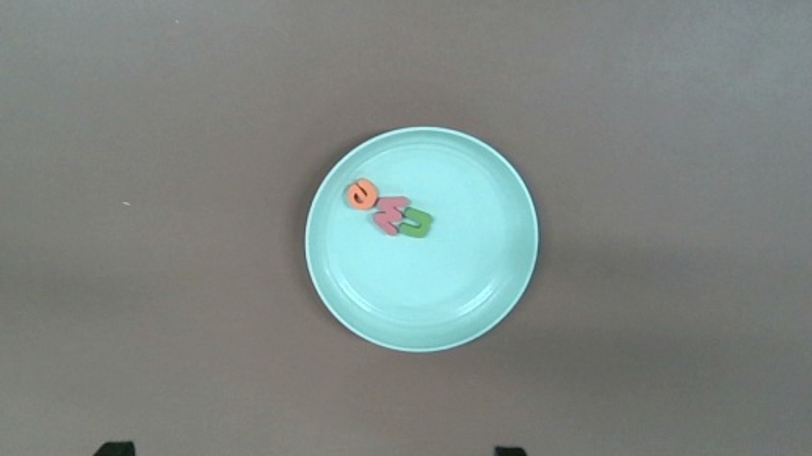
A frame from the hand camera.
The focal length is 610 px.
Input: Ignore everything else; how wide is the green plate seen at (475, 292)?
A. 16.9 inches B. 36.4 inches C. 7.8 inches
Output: C
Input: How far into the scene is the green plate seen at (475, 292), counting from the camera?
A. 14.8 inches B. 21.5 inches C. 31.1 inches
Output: B
